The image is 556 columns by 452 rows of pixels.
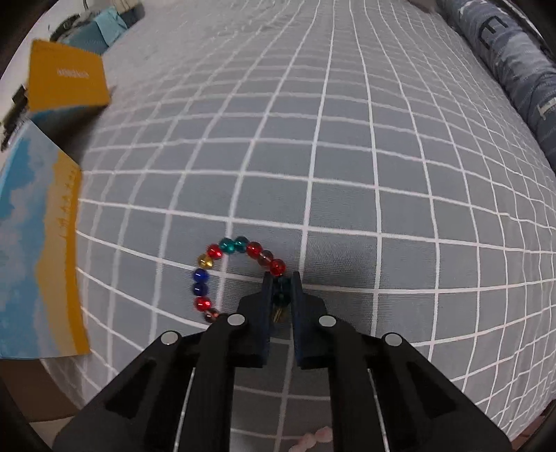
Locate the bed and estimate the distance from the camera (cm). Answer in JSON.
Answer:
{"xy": [347, 156], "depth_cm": 15.9}

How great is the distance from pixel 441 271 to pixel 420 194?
63 mm

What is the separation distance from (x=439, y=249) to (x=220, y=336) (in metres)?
0.153

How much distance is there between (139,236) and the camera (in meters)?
0.144

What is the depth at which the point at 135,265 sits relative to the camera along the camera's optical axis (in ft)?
0.449

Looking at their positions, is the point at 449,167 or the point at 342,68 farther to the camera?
the point at 342,68

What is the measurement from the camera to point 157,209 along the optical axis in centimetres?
15.0

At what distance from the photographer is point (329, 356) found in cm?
6.5

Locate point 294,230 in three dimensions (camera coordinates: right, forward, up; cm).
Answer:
(0.7, 13.9, -0.3)

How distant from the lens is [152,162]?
17.0 centimetres

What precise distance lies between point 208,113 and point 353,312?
22.1 centimetres

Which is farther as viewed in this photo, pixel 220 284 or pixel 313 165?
pixel 313 165

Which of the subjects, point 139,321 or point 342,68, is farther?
point 342,68

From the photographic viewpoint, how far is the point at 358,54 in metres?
0.246

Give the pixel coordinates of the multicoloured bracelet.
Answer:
(219, 252)

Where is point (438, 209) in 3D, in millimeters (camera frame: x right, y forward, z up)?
(124, 139, 13)

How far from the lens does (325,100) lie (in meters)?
0.189

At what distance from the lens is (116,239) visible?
14.5 centimetres

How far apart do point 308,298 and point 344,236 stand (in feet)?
0.184
